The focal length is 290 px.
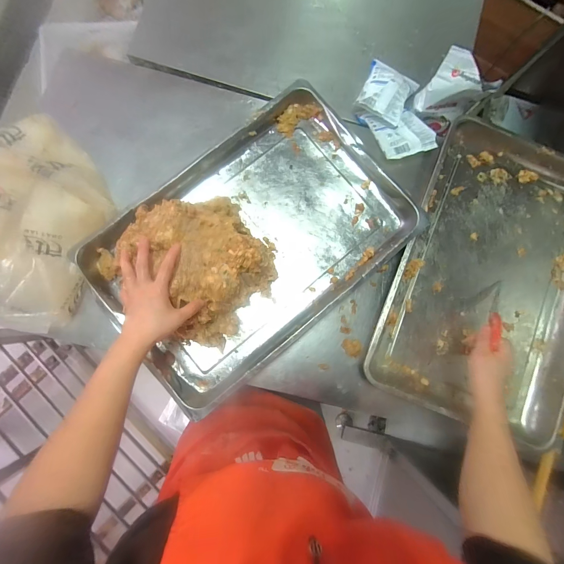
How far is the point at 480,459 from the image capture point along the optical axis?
394mm

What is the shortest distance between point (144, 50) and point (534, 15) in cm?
149.3

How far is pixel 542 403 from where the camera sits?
0.56 meters

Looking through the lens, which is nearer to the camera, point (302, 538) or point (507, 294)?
point (302, 538)

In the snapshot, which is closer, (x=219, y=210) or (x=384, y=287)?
(x=219, y=210)

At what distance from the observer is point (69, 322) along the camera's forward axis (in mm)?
542

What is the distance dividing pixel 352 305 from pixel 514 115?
5.117ft

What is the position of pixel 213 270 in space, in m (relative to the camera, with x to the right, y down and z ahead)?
(-0.112, -0.019, 0.464)

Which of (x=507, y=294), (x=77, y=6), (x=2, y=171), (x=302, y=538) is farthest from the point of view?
(x=77, y=6)

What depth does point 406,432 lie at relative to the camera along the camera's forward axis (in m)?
1.19

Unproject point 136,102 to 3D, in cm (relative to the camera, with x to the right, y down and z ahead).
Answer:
(-28.9, -35.6, 56.8)

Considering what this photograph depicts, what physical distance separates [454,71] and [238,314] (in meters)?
0.63

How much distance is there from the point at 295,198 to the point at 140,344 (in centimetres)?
40.5

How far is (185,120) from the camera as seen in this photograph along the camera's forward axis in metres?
0.59

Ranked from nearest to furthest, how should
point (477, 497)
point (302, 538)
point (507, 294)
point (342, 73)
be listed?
point (302, 538)
point (477, 497)
point (507, 294)
point (342, 73)

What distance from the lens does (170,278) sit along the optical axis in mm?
440

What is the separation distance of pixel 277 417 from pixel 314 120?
2.059ft

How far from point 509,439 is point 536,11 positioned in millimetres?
1619

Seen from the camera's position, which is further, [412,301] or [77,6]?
[77,6]

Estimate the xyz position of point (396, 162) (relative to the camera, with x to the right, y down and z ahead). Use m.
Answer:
(0.247, -0.259, 0.619)

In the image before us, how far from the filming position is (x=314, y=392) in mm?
569

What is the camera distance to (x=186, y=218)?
18.23 inches

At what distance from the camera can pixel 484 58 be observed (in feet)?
4.32
